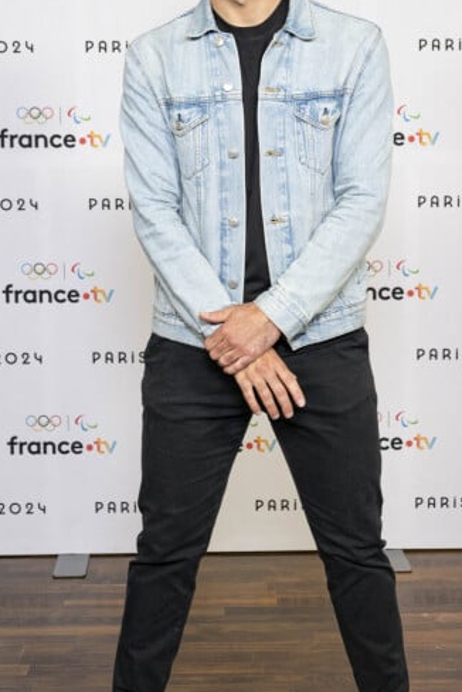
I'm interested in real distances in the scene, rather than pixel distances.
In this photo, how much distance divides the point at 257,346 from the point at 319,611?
53.4 inches

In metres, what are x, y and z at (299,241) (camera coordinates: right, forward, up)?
(0.14, 2.30, 0.21)

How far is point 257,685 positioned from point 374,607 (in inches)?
25.1

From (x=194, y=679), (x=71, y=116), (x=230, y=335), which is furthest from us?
(x=71, y=116)

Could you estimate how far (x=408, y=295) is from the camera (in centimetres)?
367

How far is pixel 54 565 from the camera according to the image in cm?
373

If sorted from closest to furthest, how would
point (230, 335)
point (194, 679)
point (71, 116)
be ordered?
point (230, 335) < point (194, 679) < point (71, 116)

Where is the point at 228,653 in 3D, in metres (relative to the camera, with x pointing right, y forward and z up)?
(-0.01, 3.07, -0.81)

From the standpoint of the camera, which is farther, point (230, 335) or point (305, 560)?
point (305, 560)

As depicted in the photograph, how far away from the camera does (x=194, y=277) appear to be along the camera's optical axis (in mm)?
2258

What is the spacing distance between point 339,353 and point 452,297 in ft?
4.73

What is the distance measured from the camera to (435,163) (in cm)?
357

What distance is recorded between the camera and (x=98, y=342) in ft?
12.1

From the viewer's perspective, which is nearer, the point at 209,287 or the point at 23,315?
the point at 209,287

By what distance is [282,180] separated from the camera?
2280 millimetres

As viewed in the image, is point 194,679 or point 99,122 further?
point 99,122

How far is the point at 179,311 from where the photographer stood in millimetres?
2306

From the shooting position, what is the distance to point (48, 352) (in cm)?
368

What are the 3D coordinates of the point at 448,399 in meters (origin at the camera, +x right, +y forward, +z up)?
(0.71, 3.73, -0.17)

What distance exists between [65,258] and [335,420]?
5.15 feet

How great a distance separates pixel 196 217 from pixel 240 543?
68.1 inches

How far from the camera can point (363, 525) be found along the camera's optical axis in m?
2.35

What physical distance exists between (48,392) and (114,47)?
3.69 ft
